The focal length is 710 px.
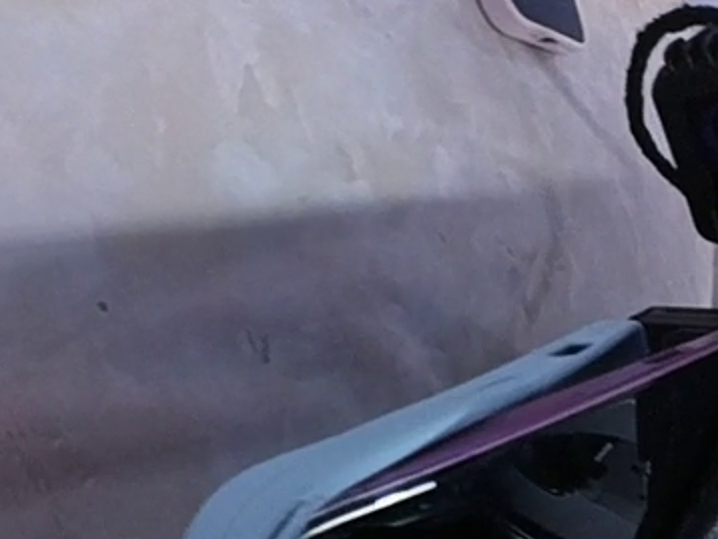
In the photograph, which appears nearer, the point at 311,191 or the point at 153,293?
the point at 153,293

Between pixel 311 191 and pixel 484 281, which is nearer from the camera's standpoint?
pixel 311 191

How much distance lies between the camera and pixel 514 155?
0.24 m

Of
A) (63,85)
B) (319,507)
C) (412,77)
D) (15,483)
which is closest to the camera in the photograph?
(319,507)

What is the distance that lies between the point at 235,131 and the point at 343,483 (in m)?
0.10

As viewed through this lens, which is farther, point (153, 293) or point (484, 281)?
point (484, 281)

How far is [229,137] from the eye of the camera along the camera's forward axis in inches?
5.86

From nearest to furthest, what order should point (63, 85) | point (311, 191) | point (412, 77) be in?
point (63, 85) → point (311, 191) → point (412, 77)

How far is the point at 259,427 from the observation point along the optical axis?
0.452ft

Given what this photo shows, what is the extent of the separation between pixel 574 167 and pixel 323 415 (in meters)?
0.18

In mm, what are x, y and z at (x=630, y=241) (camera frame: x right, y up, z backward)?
(127, 14, -315)

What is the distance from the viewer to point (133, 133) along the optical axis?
13.1 centimetres

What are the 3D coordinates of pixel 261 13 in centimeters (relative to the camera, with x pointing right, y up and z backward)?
(-2.4, 6.2, -16.4)

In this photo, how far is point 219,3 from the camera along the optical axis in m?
0.15

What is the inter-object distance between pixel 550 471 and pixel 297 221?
3.36 inches

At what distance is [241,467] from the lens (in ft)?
0.43

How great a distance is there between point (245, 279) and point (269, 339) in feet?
0.04

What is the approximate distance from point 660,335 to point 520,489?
0.317 feet

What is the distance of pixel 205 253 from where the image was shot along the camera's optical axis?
0.452ft

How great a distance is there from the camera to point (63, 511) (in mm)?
104

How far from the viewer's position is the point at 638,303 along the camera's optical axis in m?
0.30

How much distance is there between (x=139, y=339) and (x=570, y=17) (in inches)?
9.48

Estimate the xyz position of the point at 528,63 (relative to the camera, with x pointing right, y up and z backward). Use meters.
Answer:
(0.067, 0.084, -0.272)
